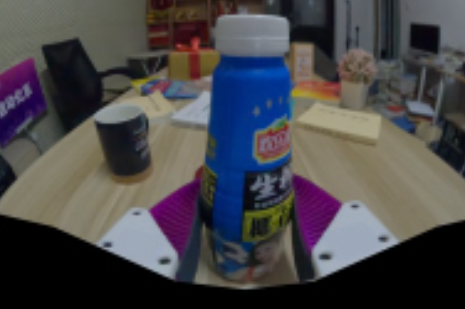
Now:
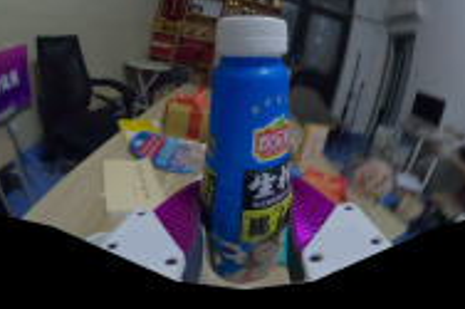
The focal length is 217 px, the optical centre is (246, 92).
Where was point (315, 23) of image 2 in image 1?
out of view
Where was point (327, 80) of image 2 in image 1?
[323, 32]
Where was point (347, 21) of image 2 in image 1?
out of view
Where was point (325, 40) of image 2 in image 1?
out of view
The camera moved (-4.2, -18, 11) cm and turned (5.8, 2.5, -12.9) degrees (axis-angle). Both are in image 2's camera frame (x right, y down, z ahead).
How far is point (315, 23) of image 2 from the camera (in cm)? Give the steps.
Same point in image 1: out of view, so can't triangulate
Depth ≈ 332.8 cm
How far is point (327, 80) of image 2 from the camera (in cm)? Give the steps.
Same point in image 1: (323, 32)
Lens distortion: too large to triangulate
Depth ≈ 352.0 cm
